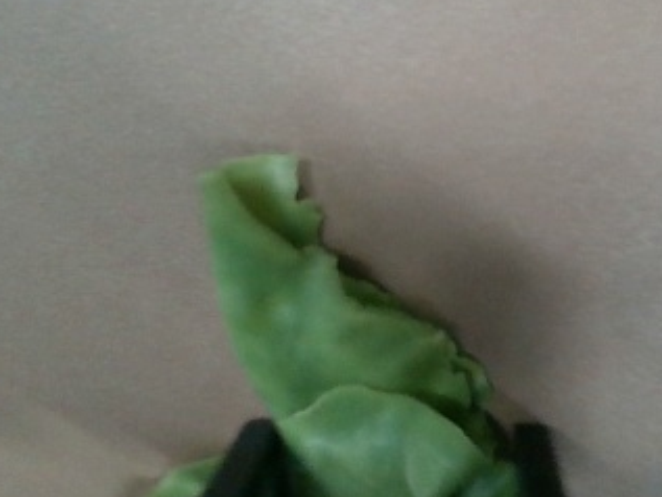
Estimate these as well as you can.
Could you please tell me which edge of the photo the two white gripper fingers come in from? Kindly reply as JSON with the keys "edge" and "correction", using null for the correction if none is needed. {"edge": "bottom", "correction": "The two gripper fingers are black, not white."}
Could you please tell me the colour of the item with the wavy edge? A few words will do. Light to mid green
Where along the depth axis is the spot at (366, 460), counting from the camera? Approximately 14.0 centimetres
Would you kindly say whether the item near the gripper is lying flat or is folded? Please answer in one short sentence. It is folded and curled over itself.
